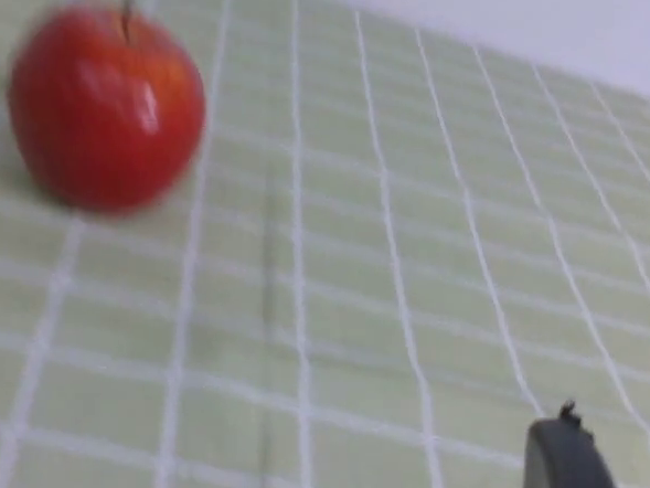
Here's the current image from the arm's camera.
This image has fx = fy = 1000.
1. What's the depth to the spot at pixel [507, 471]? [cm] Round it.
Looks like 37 centimeters.
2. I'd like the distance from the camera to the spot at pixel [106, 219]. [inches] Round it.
The depth is 17 inches.
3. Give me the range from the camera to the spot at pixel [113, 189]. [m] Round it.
It's roughly 0.41 meters from the lens.
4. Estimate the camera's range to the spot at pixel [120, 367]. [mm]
351 millimeters.
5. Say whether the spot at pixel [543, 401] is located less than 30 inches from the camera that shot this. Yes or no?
yes
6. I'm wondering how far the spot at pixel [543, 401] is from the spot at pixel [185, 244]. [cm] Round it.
I'd say 16 centimeters.
